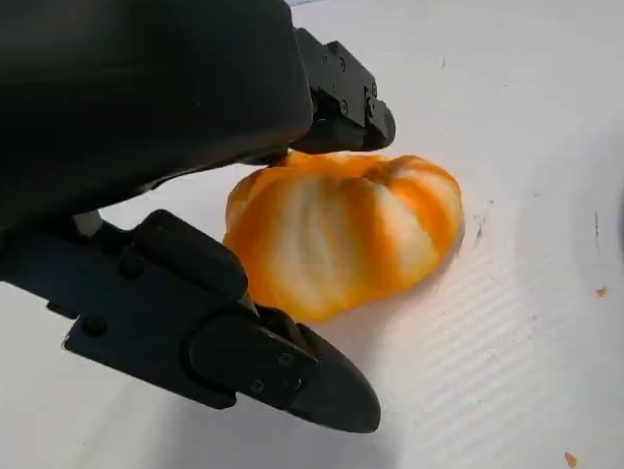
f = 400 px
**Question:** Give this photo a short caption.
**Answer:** Black gripper around an orange-and-white bun-like object

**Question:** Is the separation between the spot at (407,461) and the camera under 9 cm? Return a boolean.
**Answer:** False

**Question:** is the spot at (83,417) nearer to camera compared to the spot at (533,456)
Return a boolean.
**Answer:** False

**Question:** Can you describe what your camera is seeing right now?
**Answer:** My black gripper fingers reach in from the left around a rounded, lobed orange-and-white object that looks like a bread roll. It's on or just above a white surface with a few dark scuffs and small orange-brown specks. A sliver of something dark shows at the right edge.

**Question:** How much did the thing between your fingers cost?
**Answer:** I can't tell its price from a photo.

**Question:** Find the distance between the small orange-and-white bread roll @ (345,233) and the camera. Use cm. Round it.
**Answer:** Roughly 15 cm

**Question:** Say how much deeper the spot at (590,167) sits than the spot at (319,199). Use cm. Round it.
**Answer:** Roughly 4 cm

